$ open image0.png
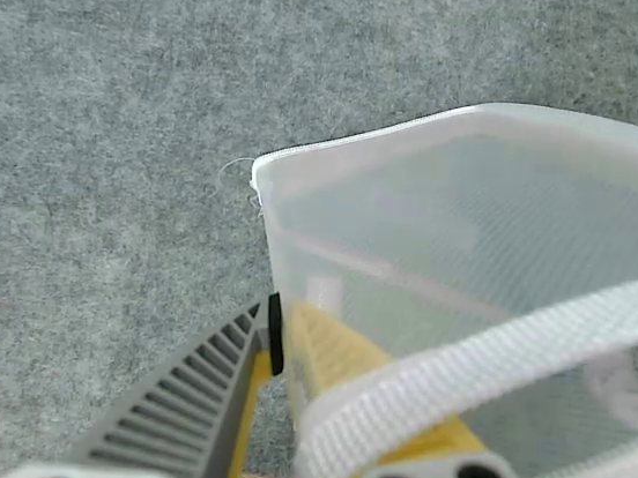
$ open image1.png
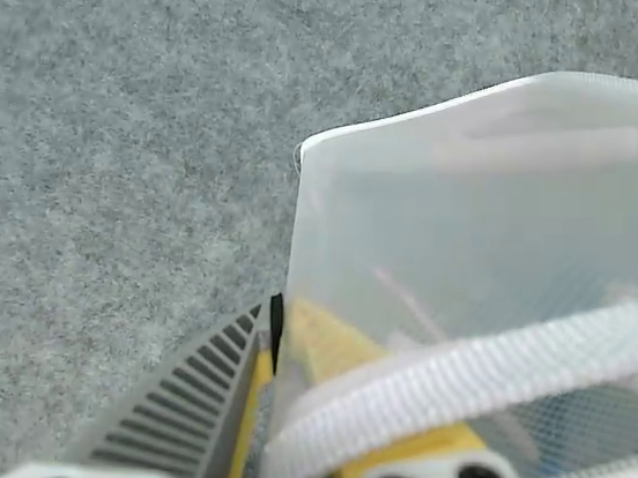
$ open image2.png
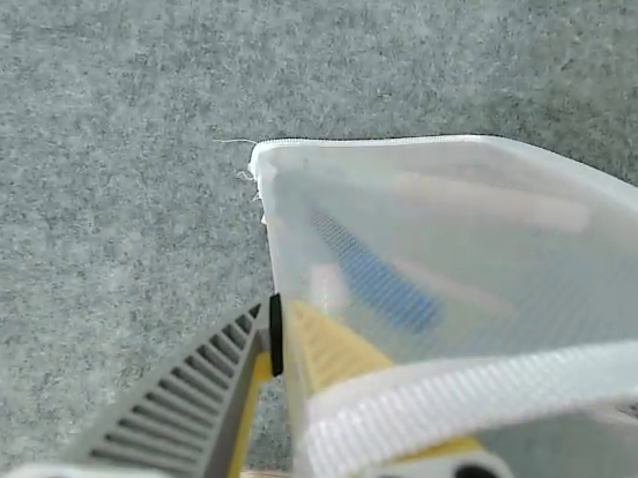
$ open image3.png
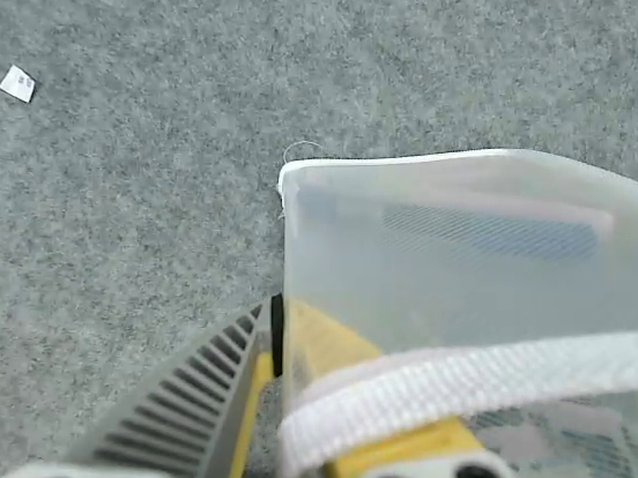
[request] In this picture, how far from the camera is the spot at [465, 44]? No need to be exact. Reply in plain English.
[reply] The estimated depth of the spot at [465, 44] from the camera is 25 centimetres.
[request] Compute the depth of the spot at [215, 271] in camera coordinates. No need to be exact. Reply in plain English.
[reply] The distance between the lens and the spot at [215, 271] is 26 centimetres.
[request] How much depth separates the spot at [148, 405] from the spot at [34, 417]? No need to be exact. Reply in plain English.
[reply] Depth-wise, the spot at [34, 417] exceeds the spot at [148, 405] by 19 centimetres.
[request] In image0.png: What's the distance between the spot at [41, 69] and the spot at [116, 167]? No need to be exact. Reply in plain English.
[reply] The Euclidean distance from the spot at [41, 69] to the spot at [116, 167] measures 6 centimetres.
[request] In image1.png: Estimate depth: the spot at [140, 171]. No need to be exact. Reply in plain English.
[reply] Relative to the camera, the spot at [140, 171] sits at a depth of 25 centimetres.
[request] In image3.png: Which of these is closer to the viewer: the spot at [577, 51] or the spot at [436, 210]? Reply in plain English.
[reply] Comparing the spot at [577, 51] with the spot at [436, 210], the nearer to the camera is the spot at [436, 210].
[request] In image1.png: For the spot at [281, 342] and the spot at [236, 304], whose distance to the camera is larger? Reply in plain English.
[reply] Measured from the camera, the farther of the spot at [281, 342] and the spot at [236, 304] is the spot at [236, 304].
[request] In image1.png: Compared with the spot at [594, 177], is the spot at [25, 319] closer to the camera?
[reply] nope
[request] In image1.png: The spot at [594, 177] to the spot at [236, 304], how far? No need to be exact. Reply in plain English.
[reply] The distance of the spot at [594, 177] from the spot at [236, 304] is about 17 centimetres.
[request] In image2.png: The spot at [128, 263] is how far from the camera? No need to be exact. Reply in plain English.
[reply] Looking through the camera, the spot at [128, 263] is about 26 centimetres away.
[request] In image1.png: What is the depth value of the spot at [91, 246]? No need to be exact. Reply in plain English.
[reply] The estimated depth of the spot at [91, 246] from the camera is 25 centimetres.
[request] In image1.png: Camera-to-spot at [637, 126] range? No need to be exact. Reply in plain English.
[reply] Seen from the camera, the spot at [637, 126] lies at a depth of 20 centimetres.
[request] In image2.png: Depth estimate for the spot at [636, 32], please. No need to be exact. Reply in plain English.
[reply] Looking through the camera, the spot at [636, 32] is about 28 centimetres away.
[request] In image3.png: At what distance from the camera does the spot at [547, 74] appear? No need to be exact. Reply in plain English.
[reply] The camera sees the spot at [547, 74] at a depth of 26 centimetres.
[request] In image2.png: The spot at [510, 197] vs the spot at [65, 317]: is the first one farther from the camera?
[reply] nope
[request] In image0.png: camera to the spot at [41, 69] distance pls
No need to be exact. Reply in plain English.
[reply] Measured from the camera, the spot at [41, 69] is 25 centimetres away.
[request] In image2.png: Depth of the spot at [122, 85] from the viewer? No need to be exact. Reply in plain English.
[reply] The camera is separated from the spot at [122, 85] by 26 centimetres.
